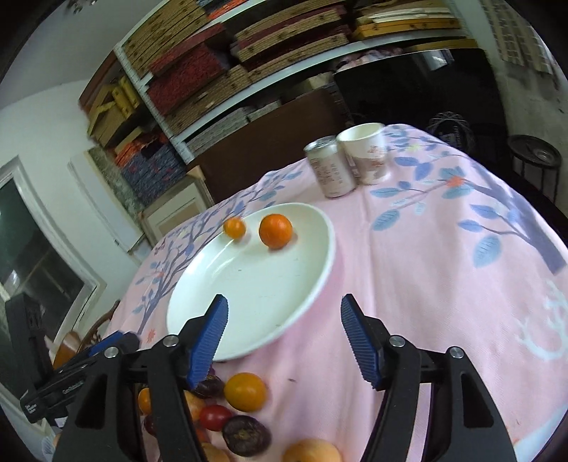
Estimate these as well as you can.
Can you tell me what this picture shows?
A gripper with two dark fingers hovers over a table holding a white oval dish with two orange fruits, a silvery can-like container, a pale patterned cup and more round fruit in the foreground.
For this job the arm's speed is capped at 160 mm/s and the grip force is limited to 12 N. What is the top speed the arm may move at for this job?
160 mm/s
What's the depth of the drink can near (332, 167) in this frame? Answer in cm. Digits only.
31.5
If I'm looking through this camera, how far away is the paper cup near (366, 153)? Answer in cm. Digits only.
28.4
Find the distance between the orange mandarin near (275, 230) and the camera. Answer in cm. Digits only.
30.1
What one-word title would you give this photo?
Fruit
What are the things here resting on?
They are on a table covered with a pale pink cloth printed with bluish leaves and branches.
What's the depth of the smaller orange fruit near (234, 227) in this frame? Answer in cm. Digits only.
35.5
